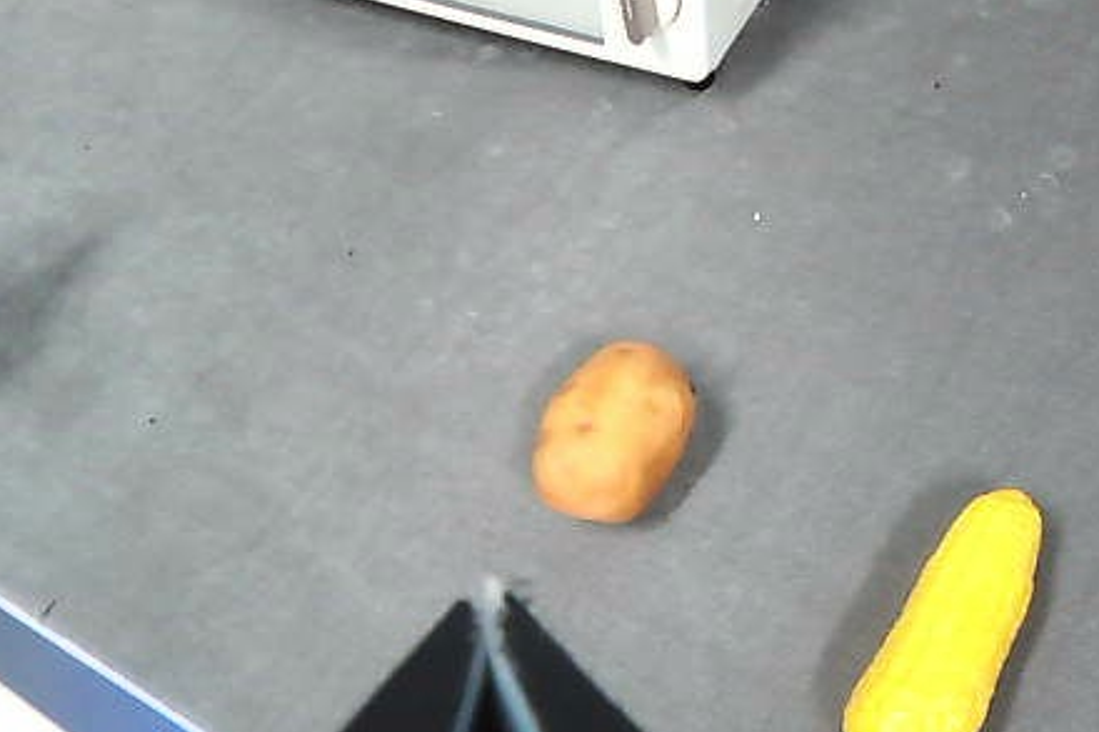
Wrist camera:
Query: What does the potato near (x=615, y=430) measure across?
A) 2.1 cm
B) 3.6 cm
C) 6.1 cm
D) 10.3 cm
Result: C)
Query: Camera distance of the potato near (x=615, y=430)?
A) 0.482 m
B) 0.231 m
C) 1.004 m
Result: A)
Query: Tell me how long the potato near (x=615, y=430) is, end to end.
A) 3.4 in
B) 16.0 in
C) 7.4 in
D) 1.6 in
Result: A)
